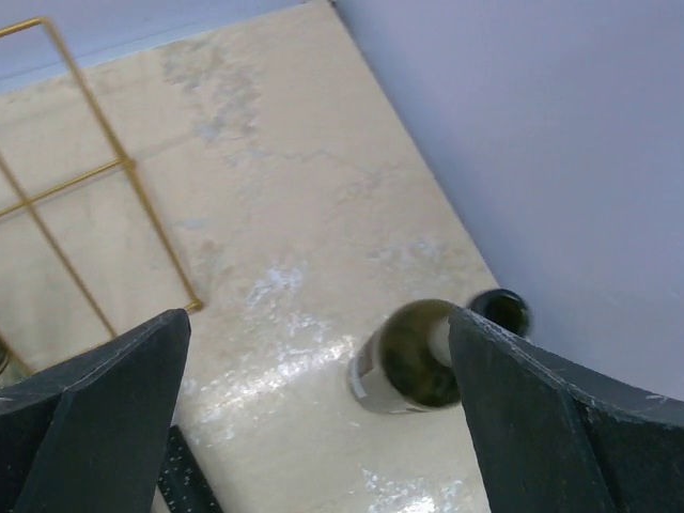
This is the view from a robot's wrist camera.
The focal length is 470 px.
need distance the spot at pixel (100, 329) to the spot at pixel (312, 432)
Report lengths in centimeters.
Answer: 24.0 cm.
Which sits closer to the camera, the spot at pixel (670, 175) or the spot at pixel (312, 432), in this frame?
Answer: The spot at pixel (670, 175).
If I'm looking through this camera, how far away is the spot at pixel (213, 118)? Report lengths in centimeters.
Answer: 56.6 cm.
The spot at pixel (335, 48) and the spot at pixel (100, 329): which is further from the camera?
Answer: The spot at pixel (335, 48).
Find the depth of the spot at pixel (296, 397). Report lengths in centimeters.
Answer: 46.2 cm.
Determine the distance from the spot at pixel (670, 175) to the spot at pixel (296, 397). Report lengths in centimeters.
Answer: 36.0 cm.
